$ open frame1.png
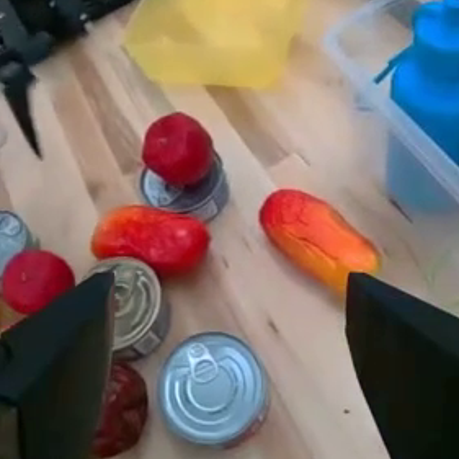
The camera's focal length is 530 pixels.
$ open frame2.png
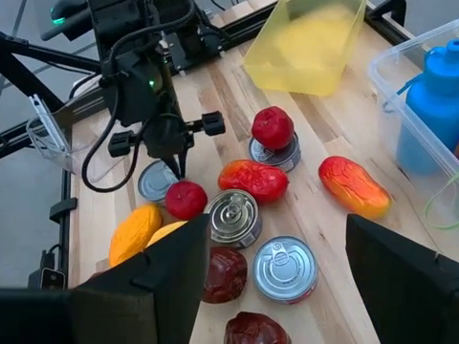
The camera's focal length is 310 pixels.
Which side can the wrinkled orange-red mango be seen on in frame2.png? right
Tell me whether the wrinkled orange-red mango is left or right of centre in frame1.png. right
